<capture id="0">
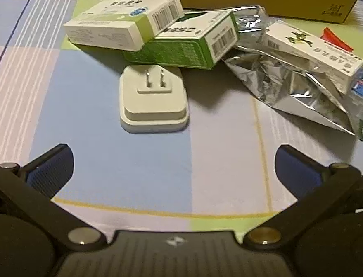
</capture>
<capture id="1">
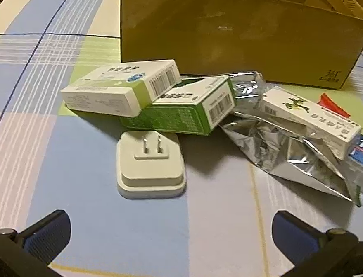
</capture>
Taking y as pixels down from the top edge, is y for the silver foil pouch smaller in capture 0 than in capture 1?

yes

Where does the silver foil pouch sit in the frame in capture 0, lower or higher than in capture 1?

higher

